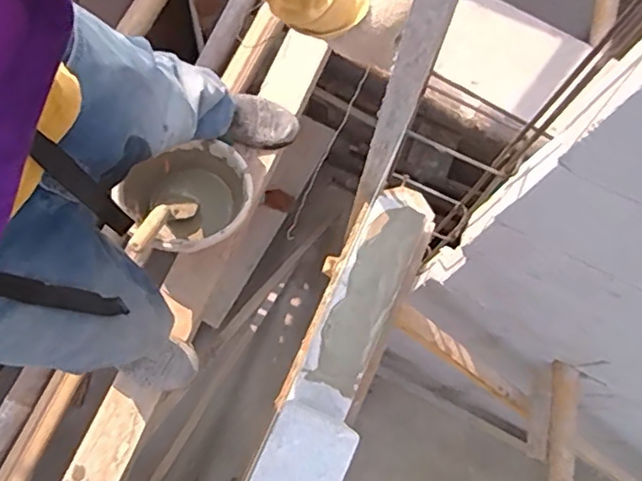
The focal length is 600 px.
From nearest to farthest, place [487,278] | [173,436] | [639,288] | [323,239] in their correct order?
[639,288]
[487,278]
[173,436]
[323,239]

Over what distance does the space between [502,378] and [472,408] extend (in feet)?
3.511

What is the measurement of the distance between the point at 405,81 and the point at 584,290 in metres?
0.468

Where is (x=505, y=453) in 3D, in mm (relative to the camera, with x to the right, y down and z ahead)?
(829, 959, 2700)

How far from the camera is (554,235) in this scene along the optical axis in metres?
0.743

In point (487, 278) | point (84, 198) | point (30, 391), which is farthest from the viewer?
point (30, 391)

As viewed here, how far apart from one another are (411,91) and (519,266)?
0.434 m

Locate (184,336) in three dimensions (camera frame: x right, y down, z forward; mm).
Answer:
(-273, 193, 1203)

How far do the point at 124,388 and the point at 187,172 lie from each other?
457 millimetres

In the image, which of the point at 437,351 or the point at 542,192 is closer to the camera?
the point at 542,192

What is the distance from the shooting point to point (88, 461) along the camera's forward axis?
1156mm

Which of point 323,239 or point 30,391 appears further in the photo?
point 323,239

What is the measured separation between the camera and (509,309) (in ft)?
3.644

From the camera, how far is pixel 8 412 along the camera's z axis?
118.2 centimetres

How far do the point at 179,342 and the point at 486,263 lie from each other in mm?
617

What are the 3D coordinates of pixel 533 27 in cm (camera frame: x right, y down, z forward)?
(49.1, -49.4, 139.1)

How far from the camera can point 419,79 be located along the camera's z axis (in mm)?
535

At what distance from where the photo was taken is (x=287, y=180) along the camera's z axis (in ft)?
9.111

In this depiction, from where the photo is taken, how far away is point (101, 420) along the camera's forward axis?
46.32 inches

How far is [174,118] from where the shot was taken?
0.833 m

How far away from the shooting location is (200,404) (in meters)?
2.658

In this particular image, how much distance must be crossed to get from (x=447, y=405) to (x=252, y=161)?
1543 millimetres

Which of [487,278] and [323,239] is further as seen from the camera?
[323,239]
